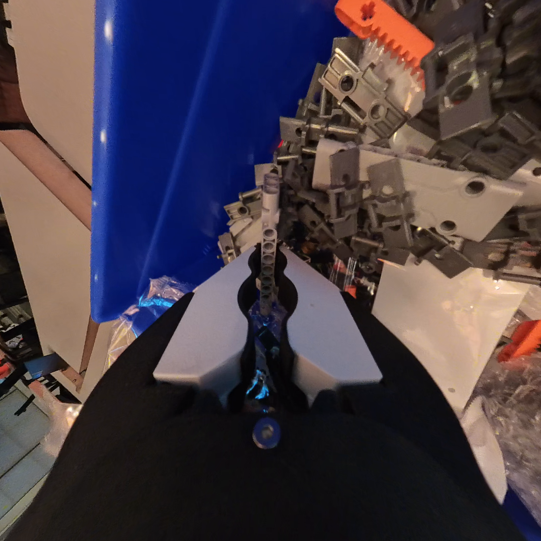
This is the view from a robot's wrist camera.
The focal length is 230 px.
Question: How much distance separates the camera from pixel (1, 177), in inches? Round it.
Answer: I'd say 10 inches.

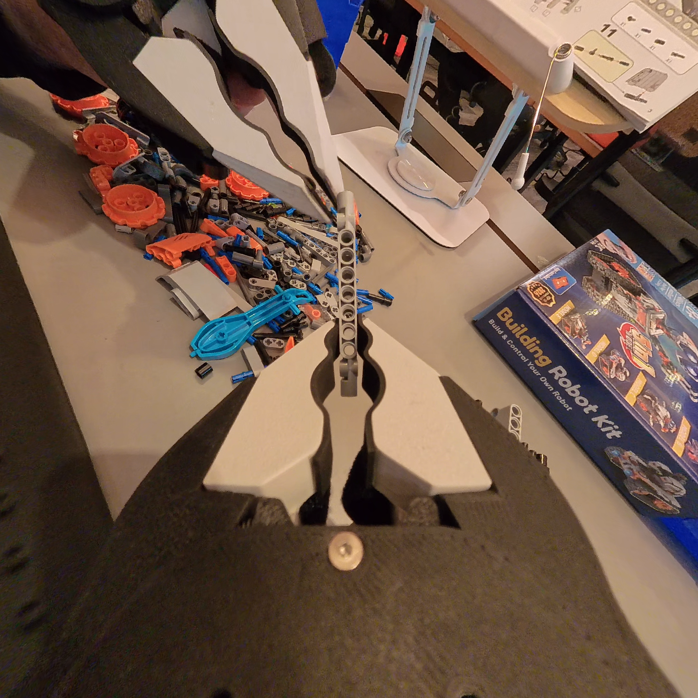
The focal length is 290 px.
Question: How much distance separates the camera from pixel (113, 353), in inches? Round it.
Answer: I'd say 7 inches.

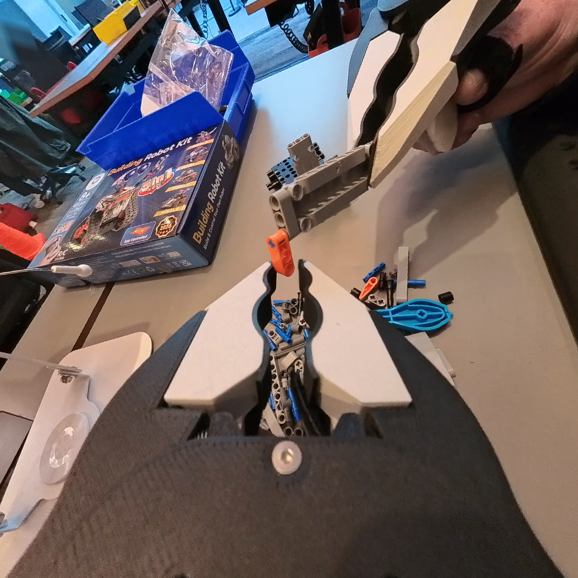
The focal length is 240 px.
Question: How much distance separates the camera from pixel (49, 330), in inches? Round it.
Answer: I'd say 15 inches.

